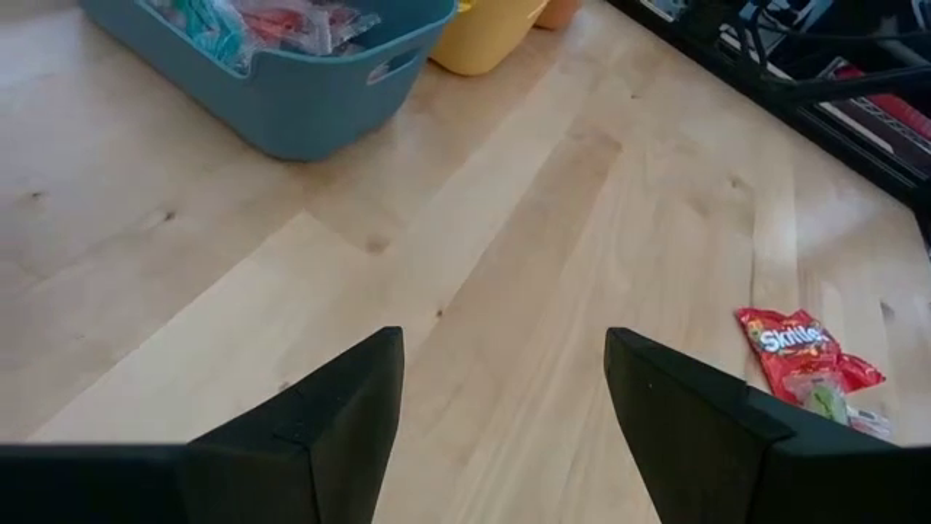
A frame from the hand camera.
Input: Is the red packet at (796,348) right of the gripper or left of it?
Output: Right, I think.
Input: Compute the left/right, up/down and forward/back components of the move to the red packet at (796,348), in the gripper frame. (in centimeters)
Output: It's 21.7cm right, 10.9cm down and 19.1cm forward.
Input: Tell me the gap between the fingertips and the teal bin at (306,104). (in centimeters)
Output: 17.3cm, roughly.
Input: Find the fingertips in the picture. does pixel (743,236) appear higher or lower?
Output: Pixel (743,236) is higher in the picture.
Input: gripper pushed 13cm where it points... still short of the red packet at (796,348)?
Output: yes
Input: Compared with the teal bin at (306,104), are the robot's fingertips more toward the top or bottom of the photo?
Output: The robot's fingertips are closer to the bottom edge than the teal bin at (306,104).
